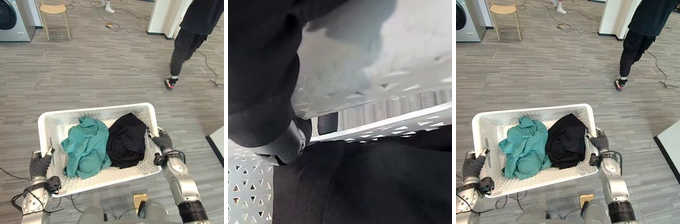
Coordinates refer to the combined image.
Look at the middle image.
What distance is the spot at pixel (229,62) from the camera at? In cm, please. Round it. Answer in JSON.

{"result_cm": 4}

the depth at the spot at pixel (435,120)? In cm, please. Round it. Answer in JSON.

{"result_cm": 15}

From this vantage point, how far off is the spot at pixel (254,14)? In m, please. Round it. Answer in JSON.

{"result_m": 0.04}

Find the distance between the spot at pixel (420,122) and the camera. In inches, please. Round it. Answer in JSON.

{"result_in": 6}

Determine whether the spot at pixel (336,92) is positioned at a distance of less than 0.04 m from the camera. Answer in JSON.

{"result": false}

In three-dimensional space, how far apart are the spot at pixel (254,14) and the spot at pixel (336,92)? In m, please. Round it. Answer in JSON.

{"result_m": 0.05}

